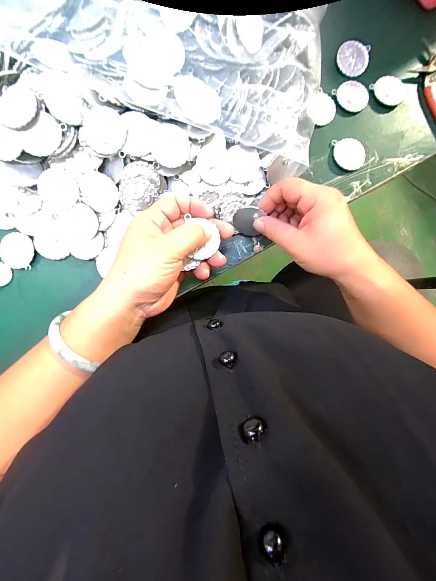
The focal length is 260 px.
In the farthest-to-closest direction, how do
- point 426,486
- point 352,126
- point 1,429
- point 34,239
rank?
point 352,126
point 34,239
point 1,429
point 426,486

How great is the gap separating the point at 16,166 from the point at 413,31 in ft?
1.53

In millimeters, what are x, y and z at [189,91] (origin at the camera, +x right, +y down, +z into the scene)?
(-27, -189, 250)

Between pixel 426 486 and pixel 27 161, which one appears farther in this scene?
pixel 27 161

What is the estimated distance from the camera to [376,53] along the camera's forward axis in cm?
30.7

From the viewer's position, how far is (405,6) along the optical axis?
314 mm

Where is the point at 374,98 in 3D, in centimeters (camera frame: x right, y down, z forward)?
(18.0, -22.1, 30.3)

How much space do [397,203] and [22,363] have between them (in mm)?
1274

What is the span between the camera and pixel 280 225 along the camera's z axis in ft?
0.81

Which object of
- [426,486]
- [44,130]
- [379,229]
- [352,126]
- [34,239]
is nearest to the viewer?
[426,486]

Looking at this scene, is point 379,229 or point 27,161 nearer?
point 27,161

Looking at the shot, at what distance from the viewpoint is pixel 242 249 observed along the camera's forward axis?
0.971 ft

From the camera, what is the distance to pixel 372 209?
3.510 feet

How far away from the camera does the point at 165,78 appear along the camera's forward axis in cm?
24.6

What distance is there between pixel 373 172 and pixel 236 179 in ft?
0.54

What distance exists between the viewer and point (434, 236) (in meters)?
1.06

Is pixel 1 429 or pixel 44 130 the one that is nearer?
pixel 1 429

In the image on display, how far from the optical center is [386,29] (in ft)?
1.01

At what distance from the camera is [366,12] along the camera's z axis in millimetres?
308

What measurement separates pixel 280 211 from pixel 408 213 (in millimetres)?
1074

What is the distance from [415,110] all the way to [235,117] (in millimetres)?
222

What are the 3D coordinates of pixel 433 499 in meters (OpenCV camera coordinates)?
(0.091, 0.088, 0.111)

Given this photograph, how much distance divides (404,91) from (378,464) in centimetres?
38.8
